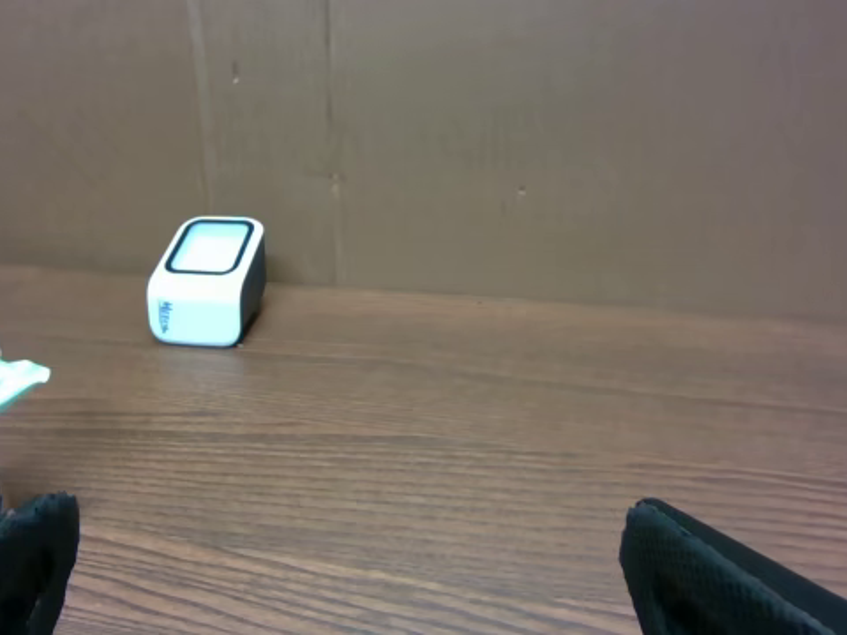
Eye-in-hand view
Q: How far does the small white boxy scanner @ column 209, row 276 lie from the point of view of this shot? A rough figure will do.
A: Approximately 20 inches.
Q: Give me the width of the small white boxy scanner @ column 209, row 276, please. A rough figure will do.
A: I'd put it at 4 inches.
